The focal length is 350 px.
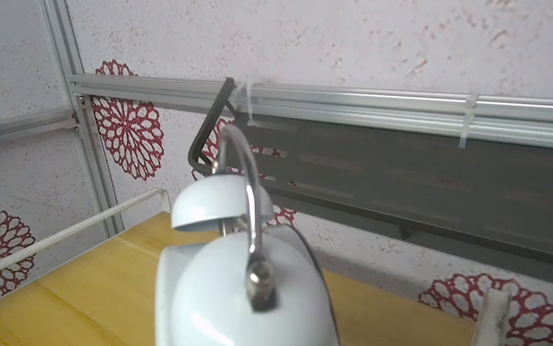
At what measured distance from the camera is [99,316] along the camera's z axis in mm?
217

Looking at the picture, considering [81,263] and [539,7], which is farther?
[539,7]

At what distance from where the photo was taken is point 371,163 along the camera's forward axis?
350 millimetres

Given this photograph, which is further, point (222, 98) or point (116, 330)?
point (222, 98)

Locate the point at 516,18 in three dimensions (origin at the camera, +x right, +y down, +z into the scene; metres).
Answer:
(0.197, -0.116, 0.319)

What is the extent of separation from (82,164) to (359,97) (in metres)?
0.632

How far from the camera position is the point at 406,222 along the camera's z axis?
26.8 cm

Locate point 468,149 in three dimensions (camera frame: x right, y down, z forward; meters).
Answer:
(0.166, -0.017, 0.320)

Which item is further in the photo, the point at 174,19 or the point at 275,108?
the point at 174,19

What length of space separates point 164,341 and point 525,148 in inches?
12.68

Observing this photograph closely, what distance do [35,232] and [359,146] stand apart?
2.202 ft

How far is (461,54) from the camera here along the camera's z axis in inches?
13.64

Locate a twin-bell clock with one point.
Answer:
[249, 338]

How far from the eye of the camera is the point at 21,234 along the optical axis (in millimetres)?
660

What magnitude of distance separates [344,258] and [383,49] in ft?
0.832

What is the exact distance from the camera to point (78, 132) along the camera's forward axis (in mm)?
722

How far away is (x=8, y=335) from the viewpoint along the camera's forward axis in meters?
0.203

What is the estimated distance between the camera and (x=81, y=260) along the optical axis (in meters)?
0.278
